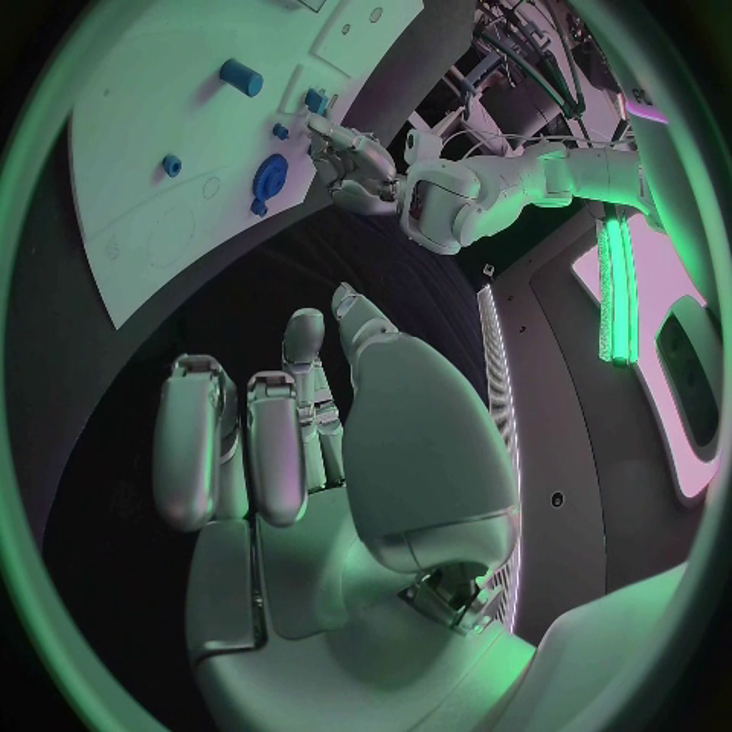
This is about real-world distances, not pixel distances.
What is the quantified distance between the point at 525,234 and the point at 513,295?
0.899m

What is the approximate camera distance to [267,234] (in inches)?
14.05

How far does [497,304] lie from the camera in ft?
7.138

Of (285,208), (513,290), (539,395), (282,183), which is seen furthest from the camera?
(513,290)

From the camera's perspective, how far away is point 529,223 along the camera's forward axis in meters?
1.994

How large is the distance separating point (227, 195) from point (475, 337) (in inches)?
85.27

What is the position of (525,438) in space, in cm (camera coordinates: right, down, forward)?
(114.5, 40.3, 112.2)

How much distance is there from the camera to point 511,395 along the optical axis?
1402mm

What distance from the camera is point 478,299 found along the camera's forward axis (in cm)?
253.1

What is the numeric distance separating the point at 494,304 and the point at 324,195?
2.529m

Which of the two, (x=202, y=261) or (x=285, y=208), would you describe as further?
(x=285, y=208)

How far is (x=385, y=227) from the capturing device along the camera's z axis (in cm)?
145.4

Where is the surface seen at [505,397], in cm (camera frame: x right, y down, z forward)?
(119.7, 20.6, 144.1)

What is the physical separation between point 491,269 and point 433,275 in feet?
4.409

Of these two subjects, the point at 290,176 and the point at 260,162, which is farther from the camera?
the point at 290,176

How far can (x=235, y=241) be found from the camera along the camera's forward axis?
27.7 centimetres

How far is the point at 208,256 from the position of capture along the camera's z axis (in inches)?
9.29

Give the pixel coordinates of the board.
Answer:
(138, 185)
